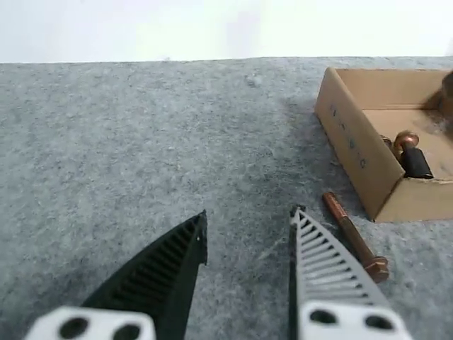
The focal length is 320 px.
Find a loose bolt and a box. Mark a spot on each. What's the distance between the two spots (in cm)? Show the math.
Loose bolt: at (354, 234), depth ≈ 22.4 cm
Box: at (354, 149), depth ≈ 27.0 cm
Gap across the image ≈ 6.5 cm
Depth gap = 27.0 - 22.4 = 4.6 cm
Distance = sqrt(gap across the image^2 + depth gap^2) = sqrt(6.5^2 + 4.6^2) = 8.0 cm
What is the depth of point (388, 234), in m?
0.236
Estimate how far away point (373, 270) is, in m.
0.201
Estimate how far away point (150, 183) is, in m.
0.264
